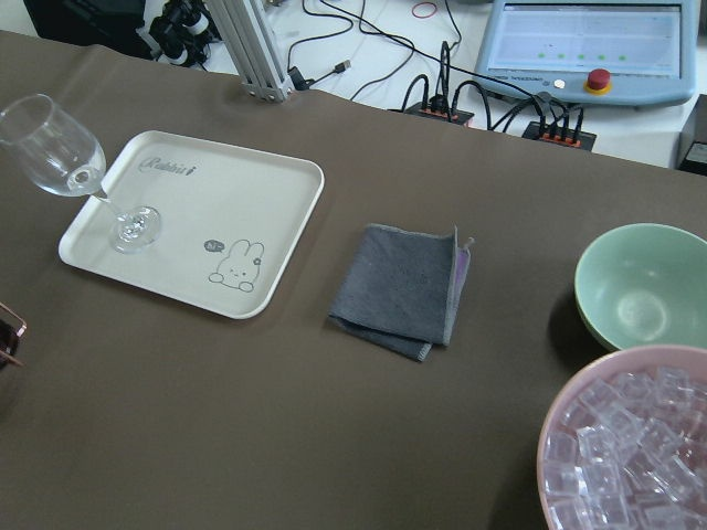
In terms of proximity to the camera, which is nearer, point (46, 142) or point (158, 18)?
point (46, 142)

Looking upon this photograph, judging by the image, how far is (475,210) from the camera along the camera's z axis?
0.578 metres

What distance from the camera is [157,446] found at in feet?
1.683

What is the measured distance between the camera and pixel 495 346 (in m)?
0.500

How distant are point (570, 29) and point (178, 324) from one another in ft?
2.361

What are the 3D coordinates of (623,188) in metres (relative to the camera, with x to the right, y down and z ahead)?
(0.294, -0.082, 0.558)

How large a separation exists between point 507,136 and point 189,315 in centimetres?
43.2

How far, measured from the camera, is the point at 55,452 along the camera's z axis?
53.0 cm

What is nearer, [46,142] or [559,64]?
[46,142]

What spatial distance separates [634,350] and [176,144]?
24.10 inches

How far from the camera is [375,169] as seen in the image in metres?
0.634

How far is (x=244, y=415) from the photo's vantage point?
511mm

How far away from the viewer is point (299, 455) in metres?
0.483

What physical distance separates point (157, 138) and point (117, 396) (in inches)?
14.43

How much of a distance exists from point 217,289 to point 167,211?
147 mm

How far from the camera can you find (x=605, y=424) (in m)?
0.388

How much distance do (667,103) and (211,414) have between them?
0.705 meters

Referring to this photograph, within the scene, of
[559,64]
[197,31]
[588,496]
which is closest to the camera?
[588,496]

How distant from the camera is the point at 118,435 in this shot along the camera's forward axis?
526 millimetres

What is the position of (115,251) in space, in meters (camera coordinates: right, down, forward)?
(-0.303, -0.015, 0.645)

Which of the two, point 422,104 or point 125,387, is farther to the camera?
point 422,104

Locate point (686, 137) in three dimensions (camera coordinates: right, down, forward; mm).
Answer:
(419, -159, 643)

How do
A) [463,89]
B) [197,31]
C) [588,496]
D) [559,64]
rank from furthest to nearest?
[197,31], [463,89], [559,64], [588,496]
